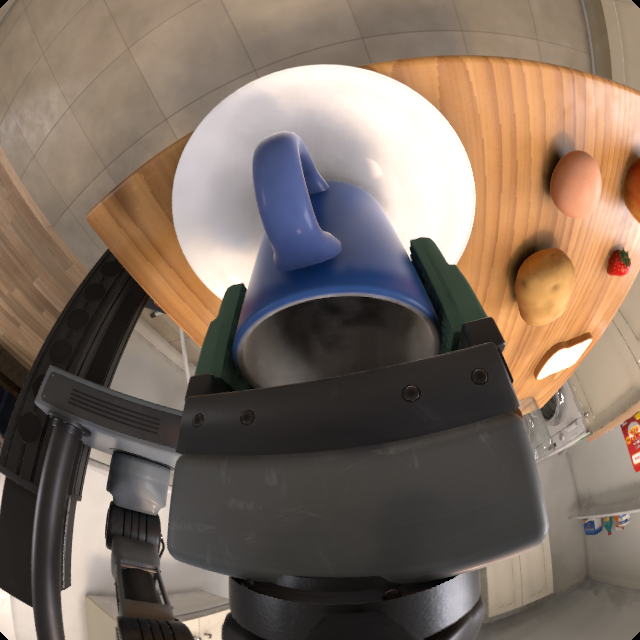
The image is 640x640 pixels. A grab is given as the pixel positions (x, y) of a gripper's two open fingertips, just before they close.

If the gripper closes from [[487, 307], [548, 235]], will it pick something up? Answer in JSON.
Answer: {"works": false, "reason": "slips"}

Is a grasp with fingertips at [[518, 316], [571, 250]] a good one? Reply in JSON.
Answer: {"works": true}

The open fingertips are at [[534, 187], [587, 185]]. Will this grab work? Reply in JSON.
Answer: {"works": true}

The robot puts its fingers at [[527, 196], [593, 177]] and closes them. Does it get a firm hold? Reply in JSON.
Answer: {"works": true}

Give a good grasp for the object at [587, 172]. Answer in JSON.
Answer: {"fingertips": [[531, 165], [593, 151]]}

